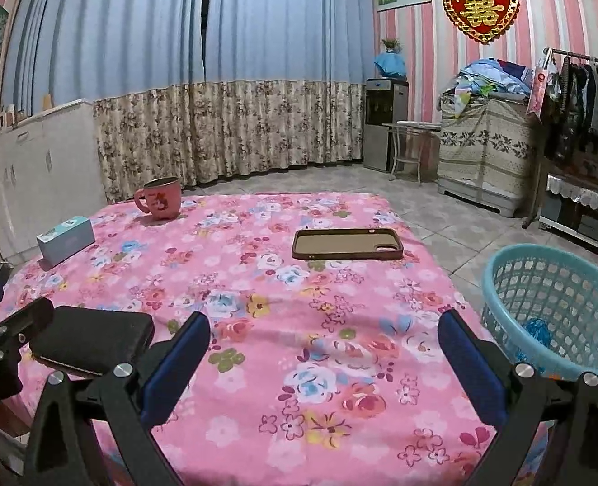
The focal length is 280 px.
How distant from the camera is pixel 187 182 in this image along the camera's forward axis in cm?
231.9

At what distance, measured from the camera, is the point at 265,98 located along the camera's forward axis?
2380 mm

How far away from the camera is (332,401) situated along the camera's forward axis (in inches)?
6.88

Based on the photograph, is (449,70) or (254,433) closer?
(254,433)

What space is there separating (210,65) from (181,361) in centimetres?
257.6

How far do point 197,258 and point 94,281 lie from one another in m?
0.160

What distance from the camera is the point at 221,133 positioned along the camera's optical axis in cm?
233.5

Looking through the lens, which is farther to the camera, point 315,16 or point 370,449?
point 315,16

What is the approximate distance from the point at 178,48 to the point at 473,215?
2.678m

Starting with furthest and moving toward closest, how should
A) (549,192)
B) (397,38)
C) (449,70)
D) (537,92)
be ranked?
(397,38) > (449,70) > (549,192) > (537,92)

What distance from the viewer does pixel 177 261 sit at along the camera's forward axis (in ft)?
1.168

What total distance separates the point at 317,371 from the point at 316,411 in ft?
0.122

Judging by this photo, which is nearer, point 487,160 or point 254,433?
point 254,433

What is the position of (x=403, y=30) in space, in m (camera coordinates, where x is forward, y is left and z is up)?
(2.221, -1.088, 2.305)

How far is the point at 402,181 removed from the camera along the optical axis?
2429 mm

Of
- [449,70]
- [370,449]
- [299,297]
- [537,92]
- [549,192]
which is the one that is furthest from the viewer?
[449,70]

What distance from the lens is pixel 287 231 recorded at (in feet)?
1.428

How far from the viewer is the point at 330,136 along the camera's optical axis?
2849 mm

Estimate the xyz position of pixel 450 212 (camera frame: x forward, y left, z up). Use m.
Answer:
(1.734, -1.053, 0.205)

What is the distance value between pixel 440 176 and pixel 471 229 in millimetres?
775

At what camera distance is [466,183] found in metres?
1.845

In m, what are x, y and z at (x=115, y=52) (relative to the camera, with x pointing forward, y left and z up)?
(1.497, 1.556, 1.511)

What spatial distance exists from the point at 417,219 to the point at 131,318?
1688 millimetres
